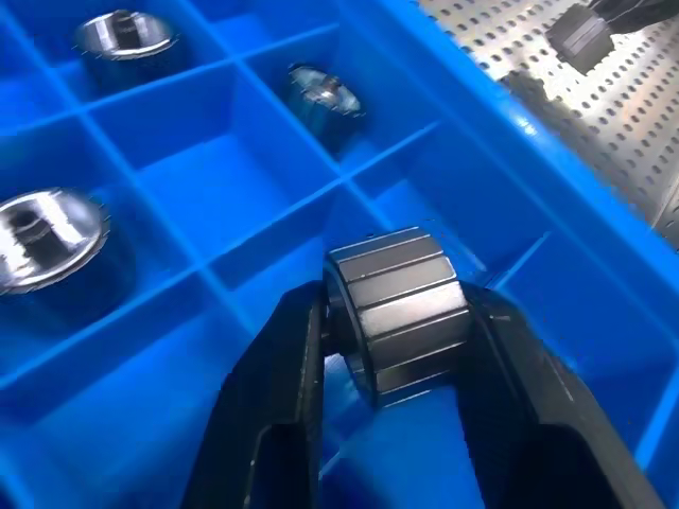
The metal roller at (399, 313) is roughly 3 cm across.
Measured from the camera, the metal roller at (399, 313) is 7 cm away.
